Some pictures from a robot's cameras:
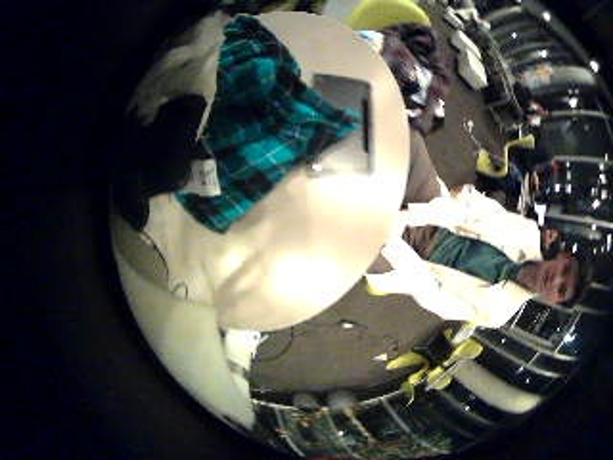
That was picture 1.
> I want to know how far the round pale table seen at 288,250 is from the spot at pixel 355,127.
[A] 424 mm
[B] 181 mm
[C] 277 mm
C
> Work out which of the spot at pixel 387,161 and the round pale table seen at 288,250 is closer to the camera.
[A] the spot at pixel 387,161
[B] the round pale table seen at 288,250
B
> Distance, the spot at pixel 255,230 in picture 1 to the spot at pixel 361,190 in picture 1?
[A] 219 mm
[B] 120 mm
A
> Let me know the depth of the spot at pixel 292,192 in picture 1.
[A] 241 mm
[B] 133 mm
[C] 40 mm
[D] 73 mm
A
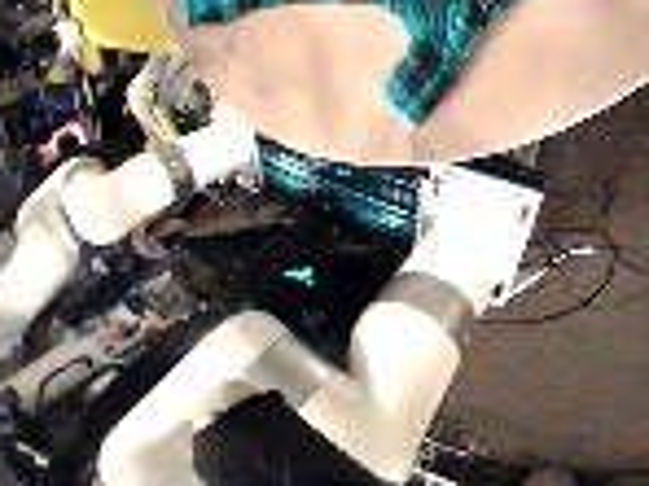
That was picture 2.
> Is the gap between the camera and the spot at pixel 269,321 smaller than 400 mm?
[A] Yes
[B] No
A
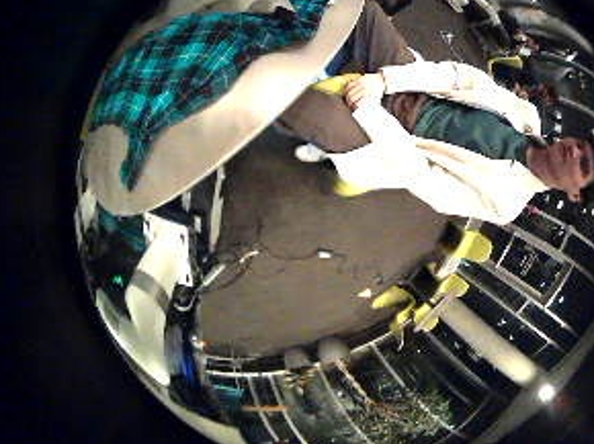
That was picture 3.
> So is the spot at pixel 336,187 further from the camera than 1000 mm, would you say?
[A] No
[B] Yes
A
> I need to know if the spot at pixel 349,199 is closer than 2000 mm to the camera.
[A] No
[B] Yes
B
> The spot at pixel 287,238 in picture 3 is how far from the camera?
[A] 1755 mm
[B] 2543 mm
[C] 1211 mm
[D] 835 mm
C
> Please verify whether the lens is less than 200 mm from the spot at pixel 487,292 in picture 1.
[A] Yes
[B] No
B
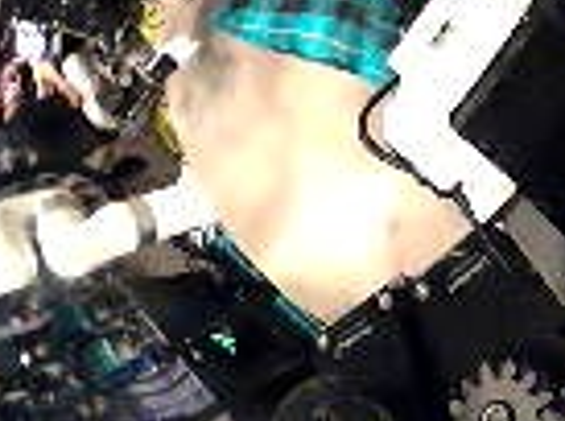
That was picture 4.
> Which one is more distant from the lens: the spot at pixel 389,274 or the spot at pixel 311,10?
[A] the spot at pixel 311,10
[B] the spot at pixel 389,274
B
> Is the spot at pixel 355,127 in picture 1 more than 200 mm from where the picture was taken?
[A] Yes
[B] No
A
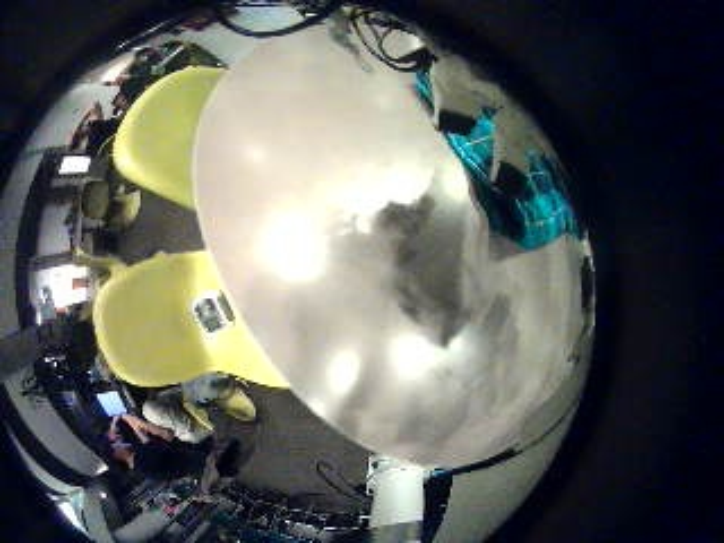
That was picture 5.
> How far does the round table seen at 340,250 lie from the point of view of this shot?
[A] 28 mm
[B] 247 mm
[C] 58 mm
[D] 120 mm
D
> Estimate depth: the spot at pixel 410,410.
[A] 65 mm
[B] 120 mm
B
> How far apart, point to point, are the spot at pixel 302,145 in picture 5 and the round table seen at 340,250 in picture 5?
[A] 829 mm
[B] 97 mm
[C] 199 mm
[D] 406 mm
B
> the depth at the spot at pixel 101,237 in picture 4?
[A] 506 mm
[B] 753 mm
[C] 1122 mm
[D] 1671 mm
A
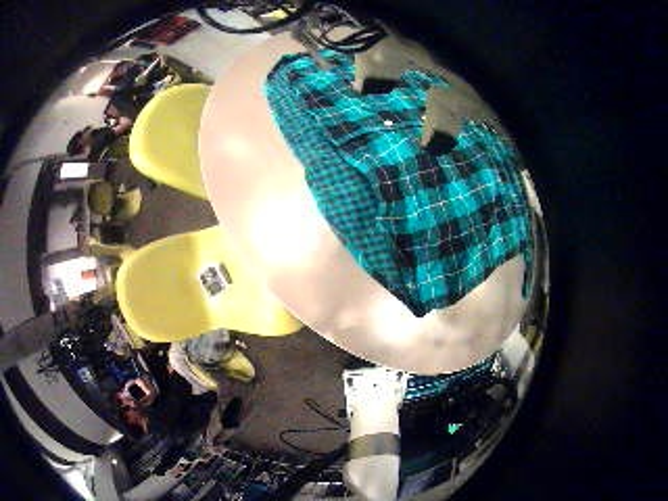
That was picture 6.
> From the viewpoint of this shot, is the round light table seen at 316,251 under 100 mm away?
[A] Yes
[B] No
B
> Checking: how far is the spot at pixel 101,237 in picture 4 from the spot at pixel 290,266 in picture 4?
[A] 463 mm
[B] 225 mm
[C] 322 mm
C
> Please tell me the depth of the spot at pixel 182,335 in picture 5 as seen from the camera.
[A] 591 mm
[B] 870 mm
A
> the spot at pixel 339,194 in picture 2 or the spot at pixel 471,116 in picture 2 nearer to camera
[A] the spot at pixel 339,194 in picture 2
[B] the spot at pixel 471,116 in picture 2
B
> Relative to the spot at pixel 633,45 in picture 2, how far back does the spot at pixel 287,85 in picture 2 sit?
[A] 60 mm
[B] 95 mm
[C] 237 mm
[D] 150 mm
C
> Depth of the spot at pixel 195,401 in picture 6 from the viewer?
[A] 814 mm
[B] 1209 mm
A
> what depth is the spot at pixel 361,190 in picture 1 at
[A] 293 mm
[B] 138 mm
A
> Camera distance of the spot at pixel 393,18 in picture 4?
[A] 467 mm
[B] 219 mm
B
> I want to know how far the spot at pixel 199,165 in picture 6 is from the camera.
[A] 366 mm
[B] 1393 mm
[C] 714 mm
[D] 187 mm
A
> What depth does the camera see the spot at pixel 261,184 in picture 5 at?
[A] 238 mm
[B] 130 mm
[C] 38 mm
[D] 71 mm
B
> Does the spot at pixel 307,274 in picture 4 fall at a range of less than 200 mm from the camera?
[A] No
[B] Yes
A
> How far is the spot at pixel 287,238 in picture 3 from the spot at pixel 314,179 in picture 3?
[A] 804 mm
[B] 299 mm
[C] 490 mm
C
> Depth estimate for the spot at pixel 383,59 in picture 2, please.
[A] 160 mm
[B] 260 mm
B
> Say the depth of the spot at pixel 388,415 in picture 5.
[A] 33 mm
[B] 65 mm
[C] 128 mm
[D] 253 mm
C
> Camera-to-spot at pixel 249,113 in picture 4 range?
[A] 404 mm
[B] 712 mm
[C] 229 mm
A
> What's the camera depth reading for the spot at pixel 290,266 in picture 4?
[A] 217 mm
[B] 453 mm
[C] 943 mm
B
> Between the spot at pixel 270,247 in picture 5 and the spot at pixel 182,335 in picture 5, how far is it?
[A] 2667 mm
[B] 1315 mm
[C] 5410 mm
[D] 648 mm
D
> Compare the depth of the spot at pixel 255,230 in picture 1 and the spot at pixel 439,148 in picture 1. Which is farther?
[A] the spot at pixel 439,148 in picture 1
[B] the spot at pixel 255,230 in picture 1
A
